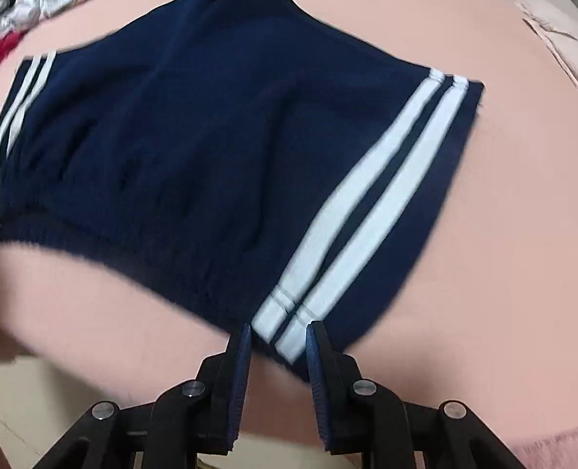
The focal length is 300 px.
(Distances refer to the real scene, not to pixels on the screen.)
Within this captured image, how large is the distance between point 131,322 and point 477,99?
281 millimetres

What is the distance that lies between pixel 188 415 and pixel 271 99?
6.14 inches

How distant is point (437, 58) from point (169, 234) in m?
0.28

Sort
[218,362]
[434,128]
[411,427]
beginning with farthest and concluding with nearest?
[434,128] → [218,362] → [411,427]

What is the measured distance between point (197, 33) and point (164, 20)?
1.76 inches

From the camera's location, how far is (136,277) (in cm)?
13.5

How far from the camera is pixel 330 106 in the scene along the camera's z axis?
16.2 centimetres

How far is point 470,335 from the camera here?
13.8cm

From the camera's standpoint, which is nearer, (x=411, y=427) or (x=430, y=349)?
(x=411, y=427)

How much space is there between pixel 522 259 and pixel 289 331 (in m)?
0.16

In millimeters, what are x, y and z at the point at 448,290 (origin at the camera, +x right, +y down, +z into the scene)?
(88, 29, 147)

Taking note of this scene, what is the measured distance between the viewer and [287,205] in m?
0.14

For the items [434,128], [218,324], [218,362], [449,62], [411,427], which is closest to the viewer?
[411,427]

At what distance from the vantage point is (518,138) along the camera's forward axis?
0.20 m

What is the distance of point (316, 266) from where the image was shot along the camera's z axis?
0.447 ft

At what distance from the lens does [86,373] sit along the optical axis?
4.91 inches

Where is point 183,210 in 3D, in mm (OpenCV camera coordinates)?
(-51, -12, 141)

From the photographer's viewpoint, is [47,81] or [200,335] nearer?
[200,335]

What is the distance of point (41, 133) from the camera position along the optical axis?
0.15 metres

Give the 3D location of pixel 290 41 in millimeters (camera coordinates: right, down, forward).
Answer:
(2, -134, 177)

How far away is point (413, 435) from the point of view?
0.197 feet

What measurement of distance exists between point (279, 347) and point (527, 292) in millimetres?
161
